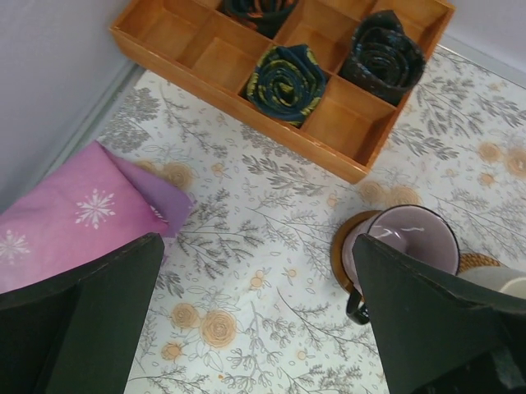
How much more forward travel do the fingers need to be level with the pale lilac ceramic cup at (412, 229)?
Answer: roughly 11.2 centimeters
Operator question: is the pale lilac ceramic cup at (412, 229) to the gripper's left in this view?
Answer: nope
